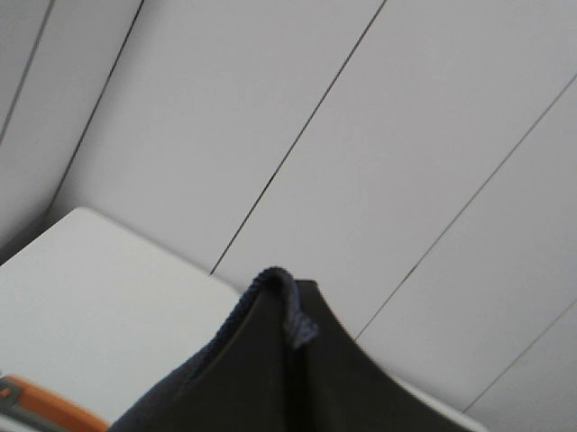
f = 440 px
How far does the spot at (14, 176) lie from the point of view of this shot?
Around 0.767 meters.
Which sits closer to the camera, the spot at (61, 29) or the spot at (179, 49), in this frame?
The spot at (61, 29).
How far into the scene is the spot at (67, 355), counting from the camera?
Around 0.690 meters.
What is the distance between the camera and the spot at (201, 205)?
Around 1.033 meters.
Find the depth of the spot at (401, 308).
Around 1.122 meters.
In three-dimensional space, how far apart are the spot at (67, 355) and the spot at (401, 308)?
Around 0.761 meters.
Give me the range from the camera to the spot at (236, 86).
Around 0.928 meters.
